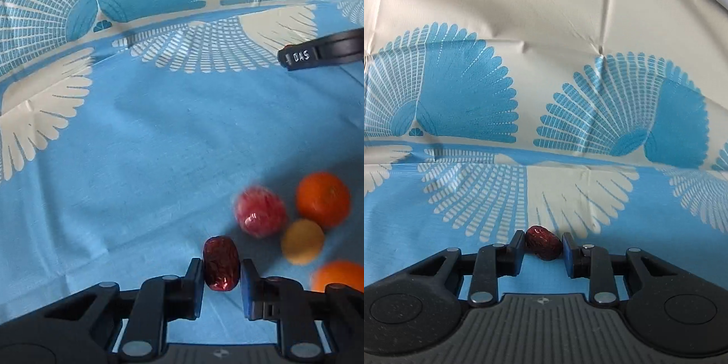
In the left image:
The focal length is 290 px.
**Would you mind estimating how wide the small yellow fruit at <302, 242> is (centimetres)?**
2.8

**Range to the dark red date at <221, 264> (centimetres)?**
13.9

**7 centimeters wide hole, the pink-red fruit at <260, 211> pass or not**
yes

**How far off is the blue cloth at <115, 169> from the tangerine at <323, 200> (centimetres)?**
15.1

